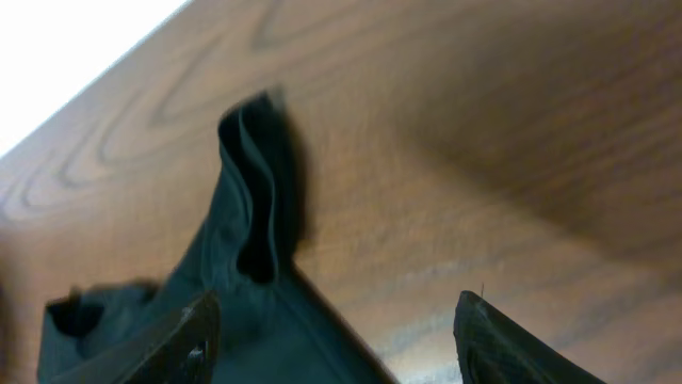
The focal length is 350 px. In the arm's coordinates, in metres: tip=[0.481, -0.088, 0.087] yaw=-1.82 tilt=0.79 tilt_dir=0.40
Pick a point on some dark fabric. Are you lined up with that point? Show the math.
Dark fabric: pixel (288, 345)
Spot straight below the gripper: (435, 286)
Offset right in the picture ≈ -0.092 m
Offset up in the picture ≈ -0.040 m
Picture right, in the arm's axes = (cos(yaw), sin(yaw)) = (cos(-1.82), sin(-1.82)) = (-0.247, -0.969)
Picture up, in the arm's axes = (-sin(yaw), cos(yaw)) = (0.969, -0.247)
Move = offset right · picture right + offset up · picture up = -0.092 · (-0.247, -0.969) + (-0.040) · (0.969, -0.247) = (-0.016, 0.099) m
Target = tip + move = (0.481, -0.088) + (-0.016, 0.099) = (0.465, 0.011) m
Length of the move = √((-0.016)² + 0.099²) = 0.100 m
Lined up (within 0.02 m)? 0.100 ≥ 0.02, so no
